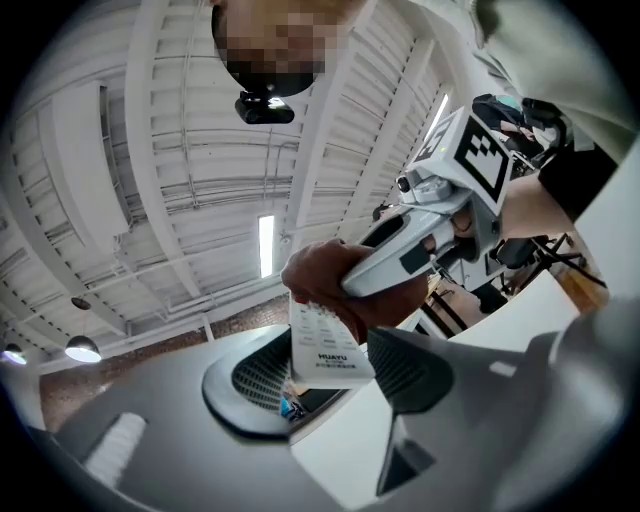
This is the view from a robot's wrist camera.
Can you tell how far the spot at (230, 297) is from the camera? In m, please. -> 2.56 m
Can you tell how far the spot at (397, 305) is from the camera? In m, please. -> 0.14 m
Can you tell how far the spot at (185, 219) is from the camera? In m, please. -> 1.56 m
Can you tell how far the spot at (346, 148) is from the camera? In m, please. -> 2.30 m
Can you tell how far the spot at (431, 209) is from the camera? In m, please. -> 0.11 m
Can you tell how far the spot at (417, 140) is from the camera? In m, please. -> 3.09 m
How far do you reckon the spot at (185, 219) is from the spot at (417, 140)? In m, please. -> 5.19 m
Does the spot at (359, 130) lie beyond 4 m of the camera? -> no
